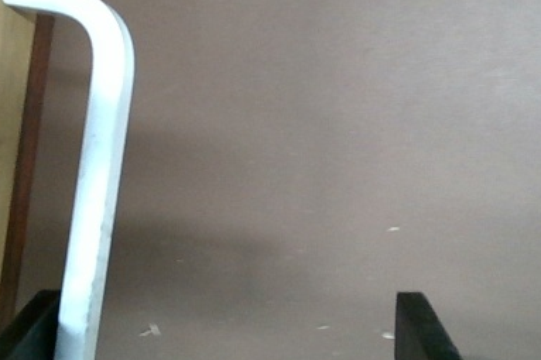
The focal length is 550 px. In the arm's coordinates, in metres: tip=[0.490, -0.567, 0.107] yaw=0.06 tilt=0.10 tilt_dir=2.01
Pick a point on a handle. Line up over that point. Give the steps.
Handle: pixel (102, 164)
Spot straight below the gripper: (258, 235)
Gap right in the picture ≈ -0.027 m
Gap up in the picture ≈ 0.051 m
Picture right, in the arm's axes = (cos(yaw), sin(yaw)) = (cos(0.06), sin(0.06)) = (0.998, 0.060)
Picture up, in the arm's axes = (-sin(yaw), cos(yaw)) = (-0.060, 0.998)
Move = gap right × picture right + gap up × picture up = -0.027 × (0.998, 0.060) + 0.051 × (-0.060, 0.998) = (-0.030, 0.049) m
Target = tip + move = (0.490, -0.567) + (-0.030, 0.049) = (0.460, -0.518) m
Distance to move = √((-0.030)² + 0.049²) = 0.057 m
Lined up before the move (within 0.02 m)? 0.057 ≥ 0.02, so no
